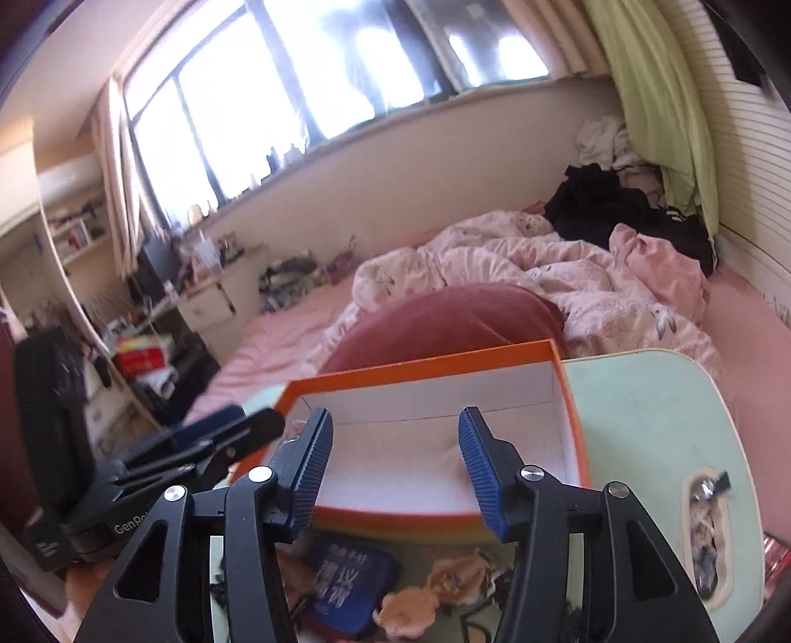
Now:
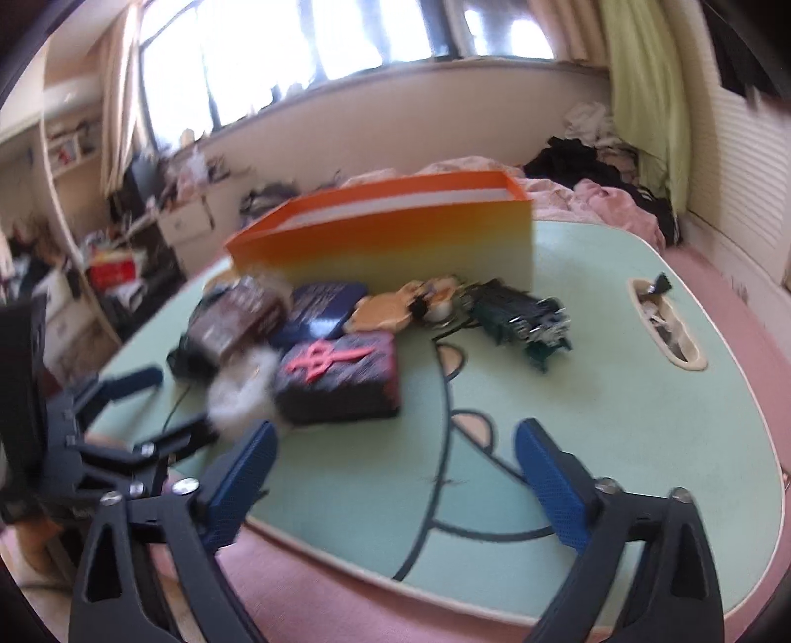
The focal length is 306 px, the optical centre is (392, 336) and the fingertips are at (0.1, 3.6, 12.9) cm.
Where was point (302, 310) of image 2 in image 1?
[329, 584]
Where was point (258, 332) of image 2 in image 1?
[291, 619]
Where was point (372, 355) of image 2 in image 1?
out of view
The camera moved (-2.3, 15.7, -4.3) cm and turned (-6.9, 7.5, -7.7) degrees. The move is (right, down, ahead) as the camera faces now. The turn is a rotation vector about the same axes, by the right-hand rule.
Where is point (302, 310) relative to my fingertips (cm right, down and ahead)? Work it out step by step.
Same point in image 1: (329, 584)
Lens distortion: too large to triangulate
Depth ≈ 19.8 cm
Right of the camera ≈ -6.0 cm
Down from the camera ≈ -1.7 cm
From the fingertips = (right, down, depth) − fingertips = (-6.0, -1.7, 19.8) − (0.1, 3.6, 12.9) = (-6.1, -5.3, 6.9) cm
If I closed now, would that point be between the fingertips? no
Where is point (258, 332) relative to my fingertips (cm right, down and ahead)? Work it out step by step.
Same point in image 1: (291, 619)
Lens distortion: too large to triangulate
Depth ≈ 17.7 cm
Right of the camera ≈ -8.3 cm
Down from the camera ≈ -0.3 cm
From the fingertips = (right, down, depth) − fingertips = (-8.3, -0.3, 17.7) − (0.1, 3.6, 12.9) = (-8.4, -3.9, 4.8) cm
If I closed now, would that point be between the fingertips? no
